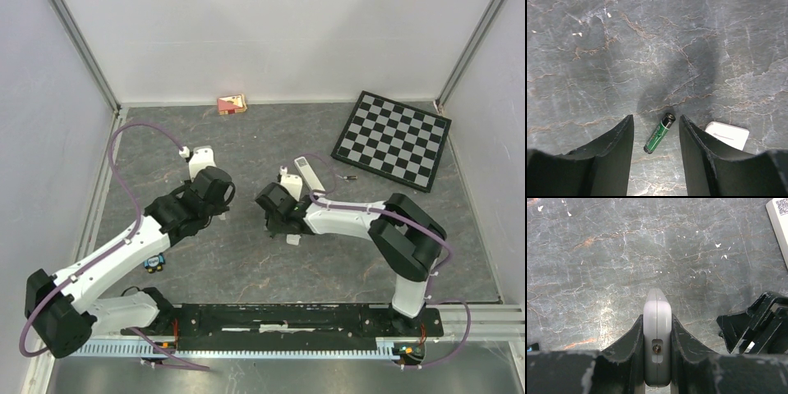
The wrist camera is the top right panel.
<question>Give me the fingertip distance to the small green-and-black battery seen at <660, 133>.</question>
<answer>1.6cm</answer>
